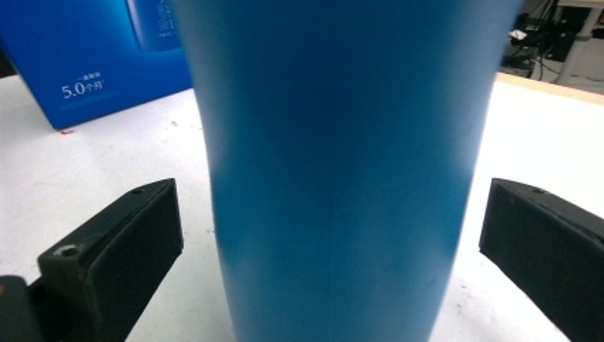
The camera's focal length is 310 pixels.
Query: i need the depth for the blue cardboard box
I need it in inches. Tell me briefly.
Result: The blue cardboard box has a depth from the camera of 10.3 inches.
